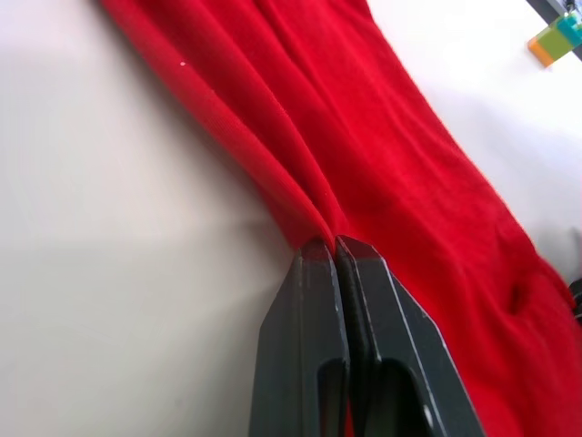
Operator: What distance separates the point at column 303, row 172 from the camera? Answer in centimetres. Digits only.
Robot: 9.9
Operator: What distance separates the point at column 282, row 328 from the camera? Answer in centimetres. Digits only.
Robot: 6.3
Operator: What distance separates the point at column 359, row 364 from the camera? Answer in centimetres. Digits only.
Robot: 6.0
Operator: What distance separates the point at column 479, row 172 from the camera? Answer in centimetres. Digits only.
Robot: 17.5
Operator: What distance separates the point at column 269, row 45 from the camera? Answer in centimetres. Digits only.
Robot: 12.6
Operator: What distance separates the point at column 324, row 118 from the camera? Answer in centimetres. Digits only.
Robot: 12.5
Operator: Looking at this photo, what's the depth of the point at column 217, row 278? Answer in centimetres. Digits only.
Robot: 9.1
